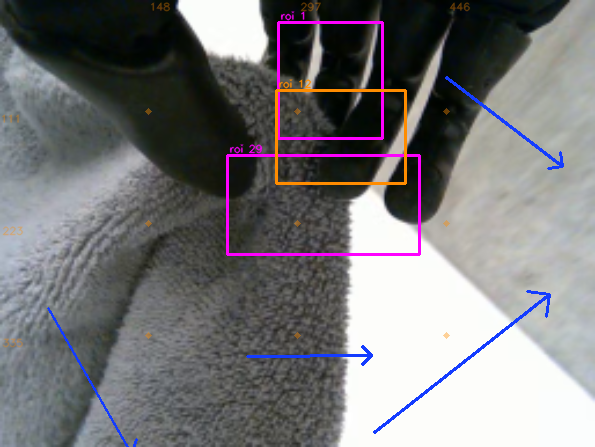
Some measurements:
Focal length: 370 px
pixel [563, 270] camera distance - 55 cm.
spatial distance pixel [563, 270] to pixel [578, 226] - 7 cm.
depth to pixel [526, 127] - 57 cm.
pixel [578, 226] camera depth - 54 cm.
